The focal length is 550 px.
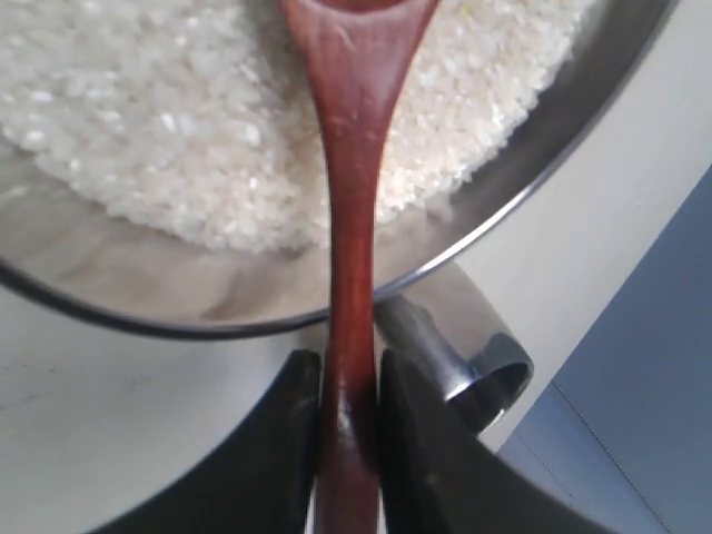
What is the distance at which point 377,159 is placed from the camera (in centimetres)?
9.7

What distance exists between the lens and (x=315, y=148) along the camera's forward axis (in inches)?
4.51

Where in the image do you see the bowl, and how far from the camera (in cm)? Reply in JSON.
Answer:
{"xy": [481, 198], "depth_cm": 13.1}

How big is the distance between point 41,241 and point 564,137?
0.11 meters

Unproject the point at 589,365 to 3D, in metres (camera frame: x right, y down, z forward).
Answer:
(0.377, 0.195, 0.886)

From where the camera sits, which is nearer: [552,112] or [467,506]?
[467,506]

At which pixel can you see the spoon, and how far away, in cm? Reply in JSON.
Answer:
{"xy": [354, 200], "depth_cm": 9.7}

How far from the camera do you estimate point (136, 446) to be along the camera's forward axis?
0.24 meters

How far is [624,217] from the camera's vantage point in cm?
36.5

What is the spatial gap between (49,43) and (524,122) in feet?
0.32

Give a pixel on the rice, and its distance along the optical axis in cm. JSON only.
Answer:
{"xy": [167, 122], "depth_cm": 9.6}

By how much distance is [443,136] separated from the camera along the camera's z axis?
12.5 cm

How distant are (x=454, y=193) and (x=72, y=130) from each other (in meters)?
0.08

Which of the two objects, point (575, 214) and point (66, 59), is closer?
point (66, 59)

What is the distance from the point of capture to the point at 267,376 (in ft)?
0.84

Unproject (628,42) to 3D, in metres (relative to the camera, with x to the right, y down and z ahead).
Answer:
(0.059, -0.043, 0.119)

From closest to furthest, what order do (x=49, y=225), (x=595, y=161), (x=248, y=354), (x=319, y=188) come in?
(x=49, y=225) → (x=319, y=188) → (x=248, y=354) → (x=595, y=161)

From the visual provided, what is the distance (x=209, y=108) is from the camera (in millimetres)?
99

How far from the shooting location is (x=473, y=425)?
0.21 metres

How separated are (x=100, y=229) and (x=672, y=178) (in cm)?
37.0
